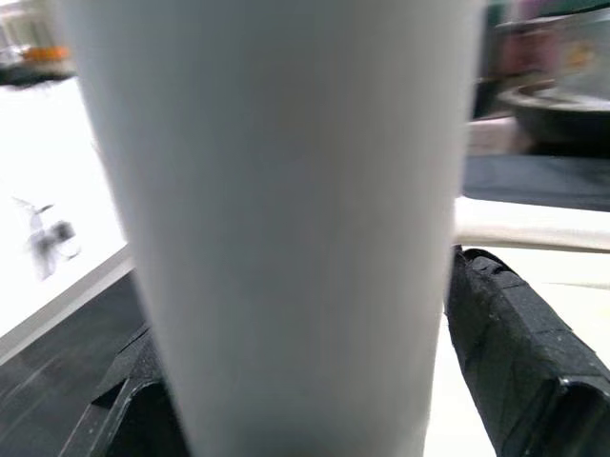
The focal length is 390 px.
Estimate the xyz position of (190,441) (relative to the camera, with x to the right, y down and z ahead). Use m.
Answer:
(-0.019, 0.036, 0.063)

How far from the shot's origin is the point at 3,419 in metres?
0.254

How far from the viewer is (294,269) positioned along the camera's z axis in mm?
50

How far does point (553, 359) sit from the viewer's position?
0.058 metres

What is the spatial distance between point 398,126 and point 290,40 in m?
0.016

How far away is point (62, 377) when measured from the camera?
0.923 feet

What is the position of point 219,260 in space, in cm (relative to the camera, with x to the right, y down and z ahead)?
(-1.1, 0.5, 5.0)

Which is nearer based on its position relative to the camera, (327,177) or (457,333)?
(327,177)

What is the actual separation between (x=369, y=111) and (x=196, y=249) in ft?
0.091

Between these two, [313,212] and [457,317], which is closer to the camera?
[313,212]

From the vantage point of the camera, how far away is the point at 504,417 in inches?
2.53

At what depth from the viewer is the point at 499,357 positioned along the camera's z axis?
2.59 inches

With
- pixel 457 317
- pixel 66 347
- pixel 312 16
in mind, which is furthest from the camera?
pixel 66 347

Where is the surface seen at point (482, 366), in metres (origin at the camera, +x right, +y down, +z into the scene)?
(0.032, 0.026, 0.071)

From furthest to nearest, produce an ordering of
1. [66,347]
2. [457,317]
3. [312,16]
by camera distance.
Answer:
[66,347] → [457,317] → [312,16]

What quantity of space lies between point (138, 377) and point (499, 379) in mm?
60

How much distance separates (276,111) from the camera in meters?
0.042

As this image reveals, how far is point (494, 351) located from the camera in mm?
68

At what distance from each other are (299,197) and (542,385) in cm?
4.7

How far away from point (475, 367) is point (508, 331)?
1.3 centimetres

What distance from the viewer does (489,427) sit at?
0.068 meters
